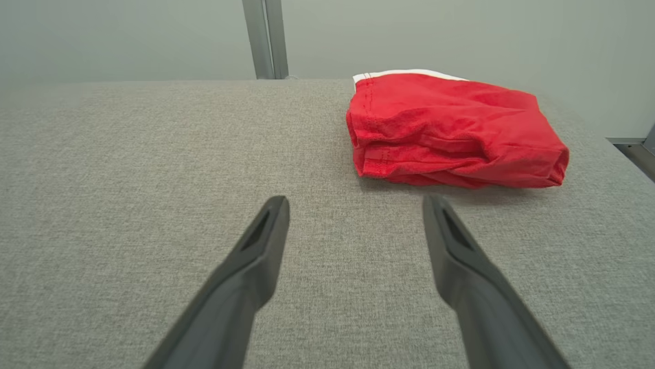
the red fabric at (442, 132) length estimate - 5.6 in
